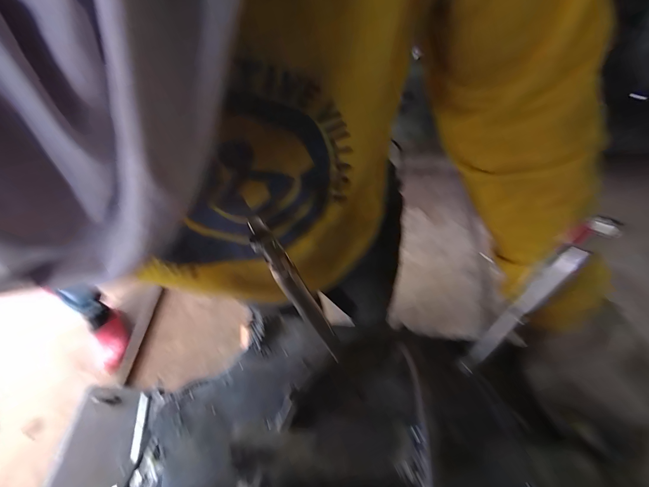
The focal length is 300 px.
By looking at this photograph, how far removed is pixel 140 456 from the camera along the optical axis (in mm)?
534

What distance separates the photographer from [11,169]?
118mm

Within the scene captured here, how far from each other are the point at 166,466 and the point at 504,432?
0.32 m

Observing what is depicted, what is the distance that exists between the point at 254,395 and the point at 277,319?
0.08m

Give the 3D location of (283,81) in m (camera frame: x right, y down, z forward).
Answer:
(-0.021, -0.082, 0.151)

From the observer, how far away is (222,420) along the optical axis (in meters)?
0.30

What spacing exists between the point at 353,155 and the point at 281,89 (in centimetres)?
7.3

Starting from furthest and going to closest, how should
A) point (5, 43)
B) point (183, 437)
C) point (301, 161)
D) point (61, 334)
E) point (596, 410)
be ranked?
point (61, 334) → point (183, 437) → point (596, 410) → point (301, 161) → point (5, 43)

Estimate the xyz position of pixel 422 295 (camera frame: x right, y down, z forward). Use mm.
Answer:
(407, 216, 1247)

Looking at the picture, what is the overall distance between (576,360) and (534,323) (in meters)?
0.04

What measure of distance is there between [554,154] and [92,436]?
31.92 inches

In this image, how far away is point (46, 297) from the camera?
3.777ft

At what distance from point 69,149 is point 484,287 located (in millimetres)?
1378

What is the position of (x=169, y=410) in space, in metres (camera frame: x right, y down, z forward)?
(-0.154, 0.167, 0.299)

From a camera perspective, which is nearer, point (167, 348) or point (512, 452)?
point (512, 452)

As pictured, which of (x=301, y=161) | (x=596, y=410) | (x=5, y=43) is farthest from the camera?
(x=596, y=410)

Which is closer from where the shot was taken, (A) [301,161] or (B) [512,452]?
(A) [301,161]

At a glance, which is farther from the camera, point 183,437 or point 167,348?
point 167,348

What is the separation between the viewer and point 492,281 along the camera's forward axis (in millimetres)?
1243

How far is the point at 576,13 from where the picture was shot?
16.4 centimetres

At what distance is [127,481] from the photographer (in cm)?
52.9

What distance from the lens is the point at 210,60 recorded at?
104mm

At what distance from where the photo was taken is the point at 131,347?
115.3 centimetres
